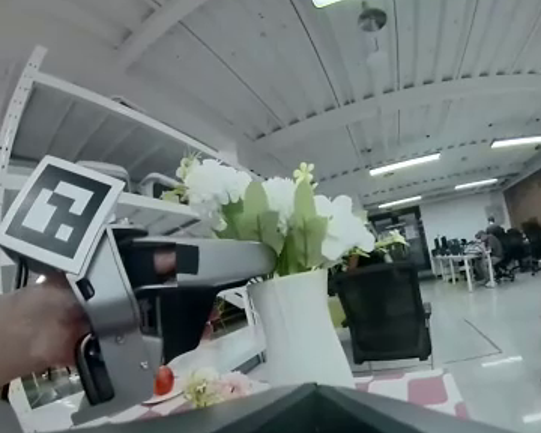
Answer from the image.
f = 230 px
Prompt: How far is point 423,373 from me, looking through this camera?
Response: 1.0ft

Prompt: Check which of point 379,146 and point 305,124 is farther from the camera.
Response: Point 379,146

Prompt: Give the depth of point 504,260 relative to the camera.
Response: 10.9ft

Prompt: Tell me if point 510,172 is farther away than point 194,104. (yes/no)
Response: Yes

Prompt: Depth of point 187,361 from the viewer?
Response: 3.8ft

